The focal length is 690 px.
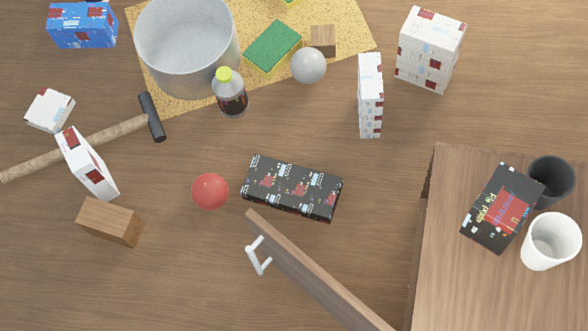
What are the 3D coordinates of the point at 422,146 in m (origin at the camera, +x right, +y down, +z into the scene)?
(0.248, -0.037, 1.342)

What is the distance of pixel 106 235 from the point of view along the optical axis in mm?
1275

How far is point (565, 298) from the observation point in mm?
971

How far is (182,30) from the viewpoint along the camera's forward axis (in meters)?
1.477

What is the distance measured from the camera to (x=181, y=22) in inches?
58.19

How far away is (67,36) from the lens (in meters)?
1.445

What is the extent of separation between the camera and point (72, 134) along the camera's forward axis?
1.218 meters

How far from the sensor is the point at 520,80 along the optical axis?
1.379 m

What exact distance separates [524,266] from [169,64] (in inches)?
32.48

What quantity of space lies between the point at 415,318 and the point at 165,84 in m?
0.692

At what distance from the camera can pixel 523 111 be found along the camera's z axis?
135.5 centimetres

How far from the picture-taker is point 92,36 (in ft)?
4.734

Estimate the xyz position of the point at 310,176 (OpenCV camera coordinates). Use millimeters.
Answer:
(30, 21, 1293)

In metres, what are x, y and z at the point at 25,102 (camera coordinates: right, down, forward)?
(-0.570, -0.134, 1.447)
